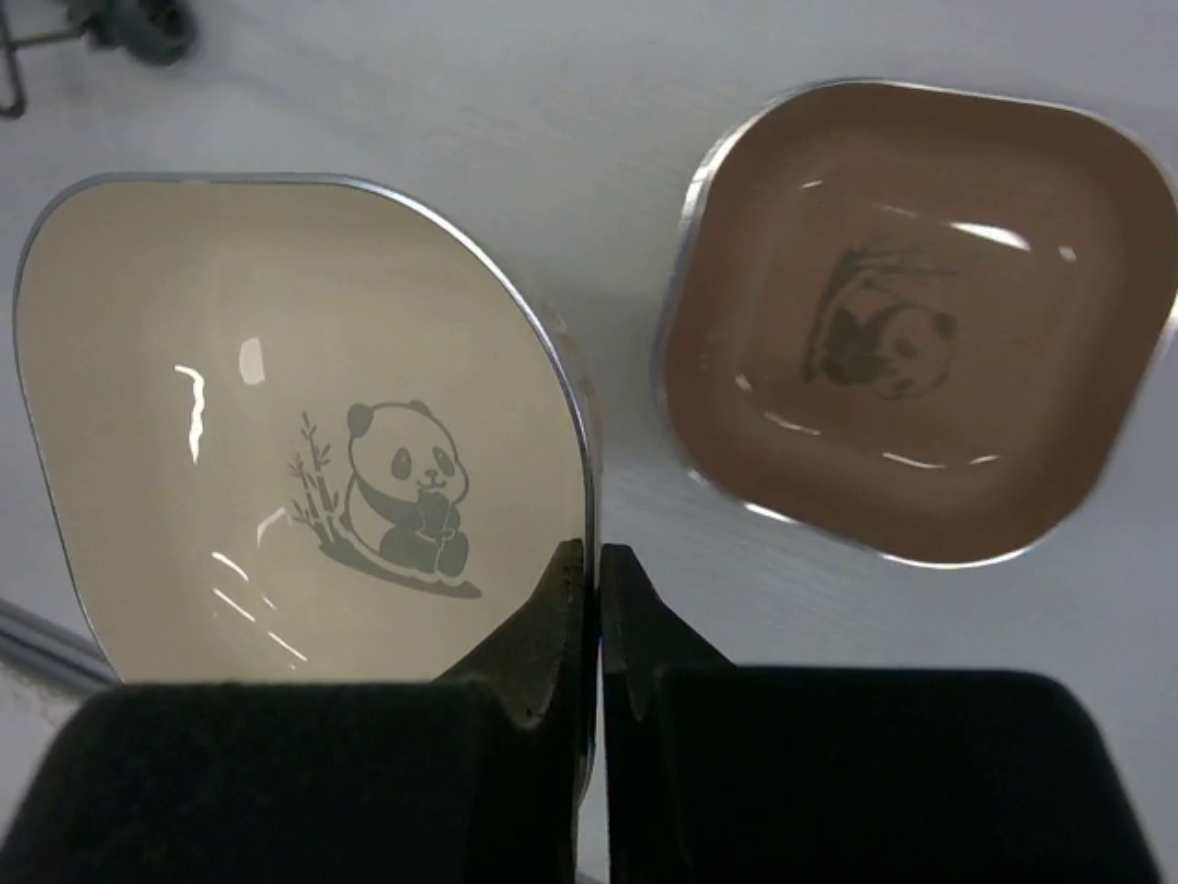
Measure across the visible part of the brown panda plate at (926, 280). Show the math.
Real span ≈ 14.2 cm
Edge pixels: (875, 548), (959, 94)
Span in the image = sqrt((959 - 875)^2 + (548 - 94)^2) = 462 px
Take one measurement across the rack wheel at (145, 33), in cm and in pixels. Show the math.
Real span ≈ 3.5 cm
Edge pixels: (107, 33), (196, 33)
Span in the image = 196 - 107 = 89 px
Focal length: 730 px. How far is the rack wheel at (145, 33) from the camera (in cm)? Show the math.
Distance = focal length * real span / span in the image = 730 * 3.5 / 89 = 28.7 cm
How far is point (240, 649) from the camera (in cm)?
19.0
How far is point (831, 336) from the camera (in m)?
0.266
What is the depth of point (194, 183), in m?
0.148
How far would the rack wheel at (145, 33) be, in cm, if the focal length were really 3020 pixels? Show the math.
Distance = focal length * real span / span in the image = 3020 * 3.5 / 89 = 118.8 cm
